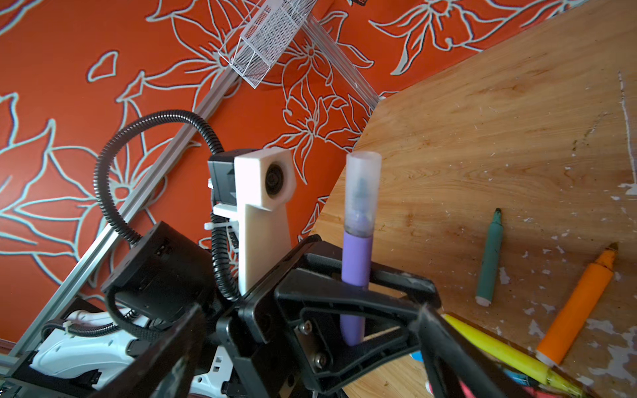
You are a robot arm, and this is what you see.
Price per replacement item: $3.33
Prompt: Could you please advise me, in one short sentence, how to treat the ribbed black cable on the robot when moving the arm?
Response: Leave the cable enough slack and avoid pinching or sharply bending it.

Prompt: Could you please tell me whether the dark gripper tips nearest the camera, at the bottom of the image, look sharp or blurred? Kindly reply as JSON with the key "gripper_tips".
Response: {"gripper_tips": "blurred"}

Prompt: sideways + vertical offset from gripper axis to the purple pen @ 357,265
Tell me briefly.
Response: That's 2.4 cm to the right and 0.6 cm up.

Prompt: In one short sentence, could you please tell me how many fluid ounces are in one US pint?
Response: There are 16 US fluid ounces in one US pint.

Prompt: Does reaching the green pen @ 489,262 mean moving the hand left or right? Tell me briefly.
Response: Right for the green pen @ 489,262.

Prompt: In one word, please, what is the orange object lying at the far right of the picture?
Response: Marker

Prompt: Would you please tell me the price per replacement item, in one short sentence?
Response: The price per replacement item is $3.33.

